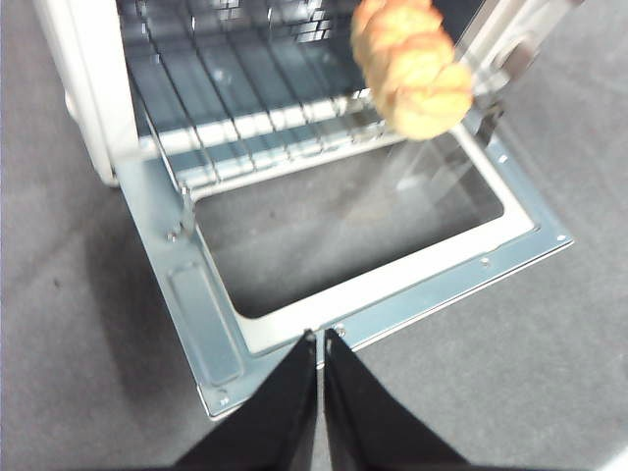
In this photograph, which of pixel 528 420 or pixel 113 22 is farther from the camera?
pixel 528 420

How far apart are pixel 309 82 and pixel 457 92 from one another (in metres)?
0.147

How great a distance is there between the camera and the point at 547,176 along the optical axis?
43.8 centimetres

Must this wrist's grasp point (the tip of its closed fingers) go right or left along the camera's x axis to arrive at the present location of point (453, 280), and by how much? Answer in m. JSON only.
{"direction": "right", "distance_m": 0.090}

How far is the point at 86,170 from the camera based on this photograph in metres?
0.315

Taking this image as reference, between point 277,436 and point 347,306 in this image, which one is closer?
point 277,436

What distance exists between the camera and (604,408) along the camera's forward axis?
0.338 metres

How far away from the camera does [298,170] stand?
363 millimetres

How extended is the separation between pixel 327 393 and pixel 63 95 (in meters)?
0.339

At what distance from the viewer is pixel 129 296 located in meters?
0.285

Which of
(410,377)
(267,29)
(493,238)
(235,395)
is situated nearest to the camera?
(235,395)

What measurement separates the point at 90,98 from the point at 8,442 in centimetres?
18.5

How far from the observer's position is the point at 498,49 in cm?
37.0

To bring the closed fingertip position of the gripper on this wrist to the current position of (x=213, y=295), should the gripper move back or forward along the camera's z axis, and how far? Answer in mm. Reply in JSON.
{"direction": "forward", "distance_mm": 124}

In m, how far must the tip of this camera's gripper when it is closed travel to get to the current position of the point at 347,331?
0.140

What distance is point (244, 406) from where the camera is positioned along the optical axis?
81mm

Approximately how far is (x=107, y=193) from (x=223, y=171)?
0.084m

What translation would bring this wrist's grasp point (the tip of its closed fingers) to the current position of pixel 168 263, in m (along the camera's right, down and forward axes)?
(-0.088, -0.011, 0.126)

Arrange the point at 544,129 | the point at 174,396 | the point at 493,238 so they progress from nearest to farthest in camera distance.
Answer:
the point at 174,396 → the point at 493,238 → the point at 544,129

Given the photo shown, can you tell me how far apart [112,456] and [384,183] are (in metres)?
0.272

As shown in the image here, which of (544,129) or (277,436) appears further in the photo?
(544,129)

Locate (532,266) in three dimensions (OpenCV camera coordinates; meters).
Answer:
(0.180, 0.026, 0.382)

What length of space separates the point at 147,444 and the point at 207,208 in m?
0.157

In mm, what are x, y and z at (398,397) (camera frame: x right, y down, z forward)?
(52, 109, 300)

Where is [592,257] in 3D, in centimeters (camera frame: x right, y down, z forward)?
(24.5, 1.9, 40.5)

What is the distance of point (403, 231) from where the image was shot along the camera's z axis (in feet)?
1.190

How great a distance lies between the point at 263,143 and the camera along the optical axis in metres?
0.319
